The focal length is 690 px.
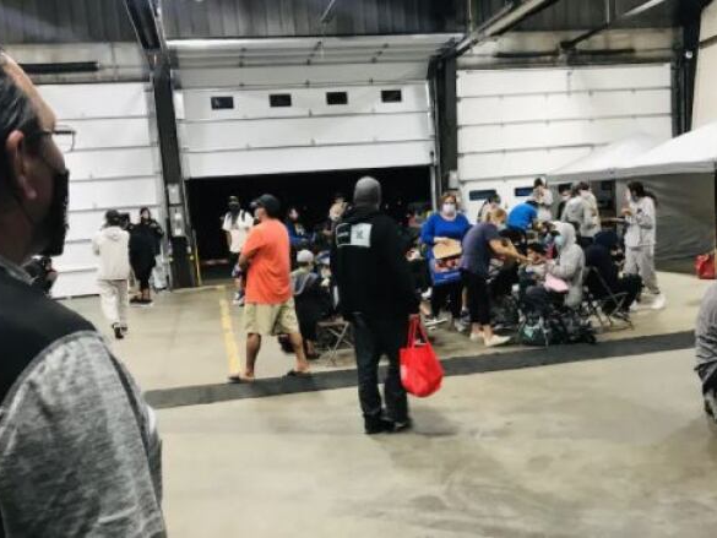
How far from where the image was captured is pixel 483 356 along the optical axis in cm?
644

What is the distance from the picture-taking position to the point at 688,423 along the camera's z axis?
4295 millimetres

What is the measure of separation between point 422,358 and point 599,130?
1186 centimetres

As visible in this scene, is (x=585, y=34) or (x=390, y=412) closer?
(x=390, y=412)

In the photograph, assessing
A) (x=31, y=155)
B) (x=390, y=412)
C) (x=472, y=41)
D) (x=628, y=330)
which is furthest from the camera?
(x=472, y=41)

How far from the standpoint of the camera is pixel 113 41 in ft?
43.7

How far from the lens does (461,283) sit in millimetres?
7597

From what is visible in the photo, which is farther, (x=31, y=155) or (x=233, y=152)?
(x=233, y=152)

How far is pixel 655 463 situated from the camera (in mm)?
3725

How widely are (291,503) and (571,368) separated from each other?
3.11 m

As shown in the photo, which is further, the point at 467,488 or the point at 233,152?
the point at 233,152

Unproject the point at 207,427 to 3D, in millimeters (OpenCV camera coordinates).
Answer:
(-1073, 1131, 4984)

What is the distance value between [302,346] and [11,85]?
552 cm

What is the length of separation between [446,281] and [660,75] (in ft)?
33.1

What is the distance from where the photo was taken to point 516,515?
3.27 meters

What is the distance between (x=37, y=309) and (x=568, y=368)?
5578mm

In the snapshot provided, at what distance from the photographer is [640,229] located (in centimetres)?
827

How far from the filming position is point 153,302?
39.1 feet

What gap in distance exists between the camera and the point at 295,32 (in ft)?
42.4

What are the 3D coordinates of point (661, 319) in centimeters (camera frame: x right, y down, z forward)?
(343, 57, 755)

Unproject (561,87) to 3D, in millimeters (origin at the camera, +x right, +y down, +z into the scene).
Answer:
(4347, -3875, 14386)

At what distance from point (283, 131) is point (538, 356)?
886 centimetres

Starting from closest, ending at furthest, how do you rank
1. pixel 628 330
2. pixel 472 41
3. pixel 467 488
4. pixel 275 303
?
1. pixel 467 488
2. pixel 275 303
3. pixel 628 330
4. pixel 472 41
